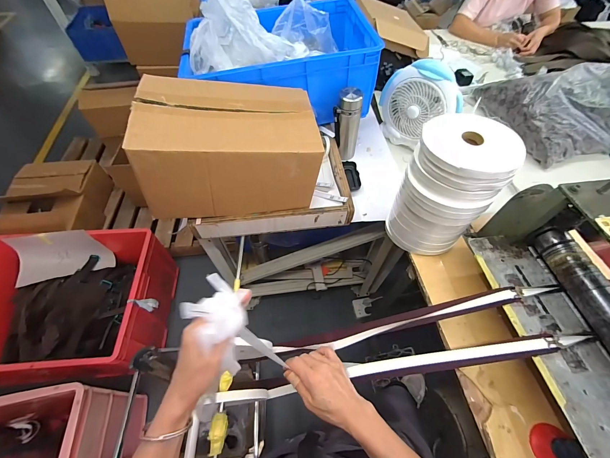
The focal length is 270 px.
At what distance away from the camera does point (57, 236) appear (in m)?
1.217

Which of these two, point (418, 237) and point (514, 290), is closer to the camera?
point (514, 290)

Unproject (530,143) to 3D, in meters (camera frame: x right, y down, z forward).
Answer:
(0.781, -0.296, 0.940)

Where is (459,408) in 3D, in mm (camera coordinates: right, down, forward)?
(325, 377, 571)

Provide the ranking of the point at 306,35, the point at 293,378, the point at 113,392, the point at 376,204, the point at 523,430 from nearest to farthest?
the point at 293,378
the point at 523,430
the point at 376,204
the point at 306,35
the point at 113,392

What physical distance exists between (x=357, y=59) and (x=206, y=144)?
461mm

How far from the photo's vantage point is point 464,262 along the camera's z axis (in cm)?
64.2

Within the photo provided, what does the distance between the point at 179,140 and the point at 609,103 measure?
4.756ft

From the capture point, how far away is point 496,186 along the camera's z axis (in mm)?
451

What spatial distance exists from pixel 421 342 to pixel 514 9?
6.105 ft

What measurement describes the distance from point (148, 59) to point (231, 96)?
1078mm

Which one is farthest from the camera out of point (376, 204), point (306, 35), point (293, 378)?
point (306, 35)

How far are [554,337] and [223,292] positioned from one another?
0.547m

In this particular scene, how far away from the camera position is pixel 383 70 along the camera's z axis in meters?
1.112

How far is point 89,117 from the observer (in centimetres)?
151.0

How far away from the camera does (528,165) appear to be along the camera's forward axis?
3.126 ft

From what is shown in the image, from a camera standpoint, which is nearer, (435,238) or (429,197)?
(429,197)

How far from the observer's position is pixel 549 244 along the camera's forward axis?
1.733ft

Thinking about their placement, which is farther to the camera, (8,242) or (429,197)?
(8,242)

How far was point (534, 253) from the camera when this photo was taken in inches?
21.98

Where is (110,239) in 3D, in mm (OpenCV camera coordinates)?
(-946, 52, 1319)

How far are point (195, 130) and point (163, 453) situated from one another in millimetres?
488

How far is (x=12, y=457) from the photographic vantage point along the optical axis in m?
0.682
